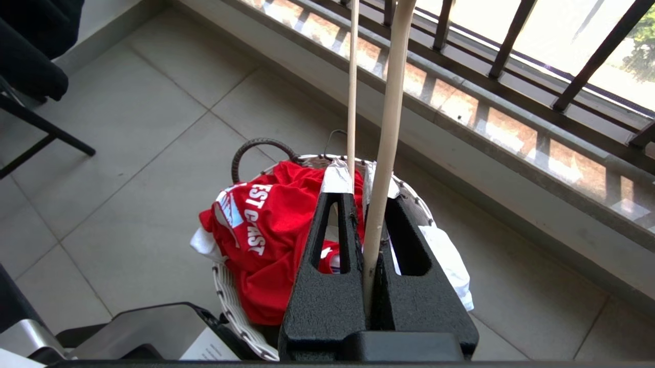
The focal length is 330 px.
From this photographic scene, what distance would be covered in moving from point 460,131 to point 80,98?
1.317m

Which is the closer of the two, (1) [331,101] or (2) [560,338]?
(2) [560,338]

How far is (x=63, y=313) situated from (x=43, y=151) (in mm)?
589

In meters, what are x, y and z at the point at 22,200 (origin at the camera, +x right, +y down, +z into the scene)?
(-0.980, 0.059, 1.059)

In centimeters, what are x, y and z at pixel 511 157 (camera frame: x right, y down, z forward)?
(33.3, -4.6, 61.1)

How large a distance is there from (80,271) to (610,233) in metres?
1.245

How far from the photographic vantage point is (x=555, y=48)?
22.41 inches

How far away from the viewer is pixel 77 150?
1.115 meters

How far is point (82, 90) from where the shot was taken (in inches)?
48.60

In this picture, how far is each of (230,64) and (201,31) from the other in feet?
0.753

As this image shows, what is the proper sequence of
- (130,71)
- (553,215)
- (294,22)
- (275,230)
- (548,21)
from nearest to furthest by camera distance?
(275,230) → (548,21) → (553,215) → (294,22) → (130,71)

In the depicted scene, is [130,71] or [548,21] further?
[130,71]

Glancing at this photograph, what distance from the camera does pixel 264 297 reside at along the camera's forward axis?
0.462 metres

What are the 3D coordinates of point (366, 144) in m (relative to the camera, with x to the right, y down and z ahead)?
(0.107, -0.110, 0.969)

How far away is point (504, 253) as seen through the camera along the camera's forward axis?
2.610 feet

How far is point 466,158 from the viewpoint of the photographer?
0.724 m

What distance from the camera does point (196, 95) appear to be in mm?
1140

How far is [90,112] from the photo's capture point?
1.181 metres

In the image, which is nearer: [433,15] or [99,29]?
[433,15]

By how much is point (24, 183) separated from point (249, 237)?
42.87 inches

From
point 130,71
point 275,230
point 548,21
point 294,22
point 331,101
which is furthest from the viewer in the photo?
point 130,71

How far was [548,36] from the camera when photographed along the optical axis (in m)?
0.560

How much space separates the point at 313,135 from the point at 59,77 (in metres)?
0.615
